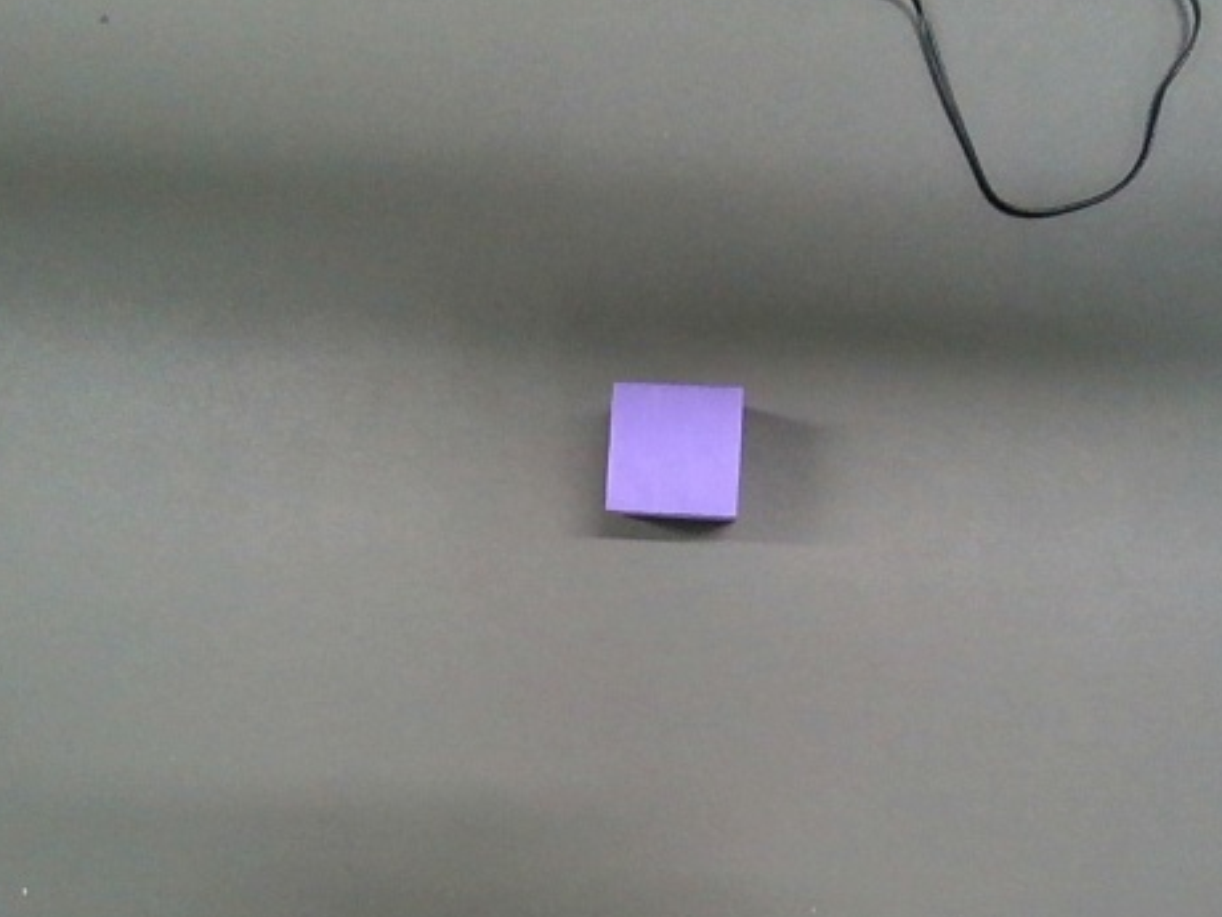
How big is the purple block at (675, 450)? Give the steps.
Physical size ≈ 5.9 cm
Opposite edges: (609, 446), (739, 454)
Apparent size = sqrt((739 - 609)^2 + (454 - 446)^2) = 130 px
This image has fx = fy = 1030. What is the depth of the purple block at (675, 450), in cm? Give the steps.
Depth = focal length * physical size / apparent size = 1030 * 5.9 / 130 = 46.7 cm
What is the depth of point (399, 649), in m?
0.54
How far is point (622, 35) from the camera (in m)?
0.52
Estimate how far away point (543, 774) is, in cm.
54.1
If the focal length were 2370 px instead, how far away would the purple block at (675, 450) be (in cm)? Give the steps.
Depth = focal length * physical size / apparent size = 2370 * 5.9 / 130 = 107.6 cm
